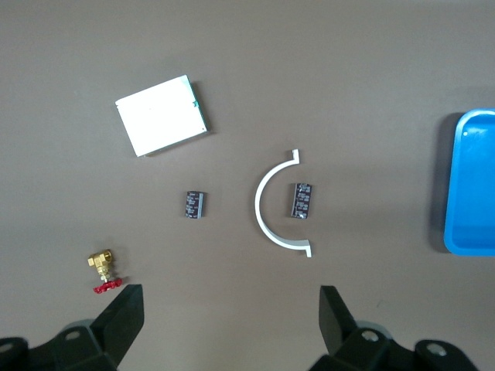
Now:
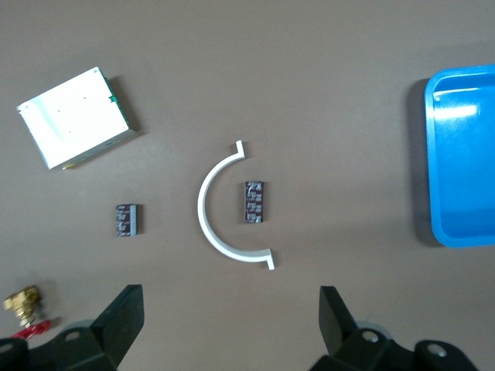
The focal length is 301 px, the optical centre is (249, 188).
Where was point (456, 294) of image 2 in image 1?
[455, 292]
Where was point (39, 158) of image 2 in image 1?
[127, 145]
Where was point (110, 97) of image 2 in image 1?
[193, 102]
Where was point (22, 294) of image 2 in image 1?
[102, 255]
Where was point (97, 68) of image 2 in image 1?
[185, 77]
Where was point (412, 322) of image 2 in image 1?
[415, 311]
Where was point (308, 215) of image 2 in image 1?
[344, 216]
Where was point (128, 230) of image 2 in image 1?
[195, 214]
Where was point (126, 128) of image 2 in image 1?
[204, 130]
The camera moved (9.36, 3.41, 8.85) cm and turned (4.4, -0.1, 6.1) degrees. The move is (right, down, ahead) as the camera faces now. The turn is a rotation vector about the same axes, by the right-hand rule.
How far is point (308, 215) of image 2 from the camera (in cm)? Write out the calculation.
Match in image 1: (344, 216)
Lens distortion: small
Corrected for the turn = (344, 216) rotated by (-4.4, 0.1, -6.1) degrees = (349, 229)
Shift in x = 349 - 308 = 41 px
Pixels from centre = 349 - 249 = 100 px
Depth = (focal length * move right - pixels from centre * move ahead) / shift = (301 * 9.36 - 100 * 8.85) / 41 = (2817.36 - 885) / 41 = 1932.36 / 41 = 47.1 cm
